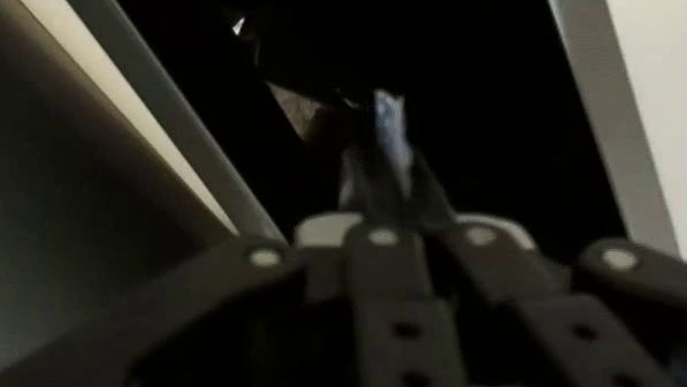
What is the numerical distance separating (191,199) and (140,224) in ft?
0.150

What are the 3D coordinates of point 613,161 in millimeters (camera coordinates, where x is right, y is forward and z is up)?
(108, 362, 14)

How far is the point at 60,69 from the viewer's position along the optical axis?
1.079 ft

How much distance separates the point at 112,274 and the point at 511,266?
249 millimetres

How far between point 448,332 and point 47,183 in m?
0.244

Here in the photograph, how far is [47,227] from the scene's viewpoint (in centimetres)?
30.8

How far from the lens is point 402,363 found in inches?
3.75

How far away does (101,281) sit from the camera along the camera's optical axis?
0.338 metres

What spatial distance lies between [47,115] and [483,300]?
0.244 m

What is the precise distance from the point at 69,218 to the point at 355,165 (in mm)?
195

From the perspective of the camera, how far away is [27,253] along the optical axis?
0.969ft

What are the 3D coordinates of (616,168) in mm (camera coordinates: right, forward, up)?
(110, 365, 11)

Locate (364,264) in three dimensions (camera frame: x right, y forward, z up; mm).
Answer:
(3, 122, -10)

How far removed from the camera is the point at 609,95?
33.5 centimetres

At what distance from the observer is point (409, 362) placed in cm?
9.5

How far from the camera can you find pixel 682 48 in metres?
0.319

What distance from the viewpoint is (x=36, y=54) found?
316 mm

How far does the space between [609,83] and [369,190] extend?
0.209 meters
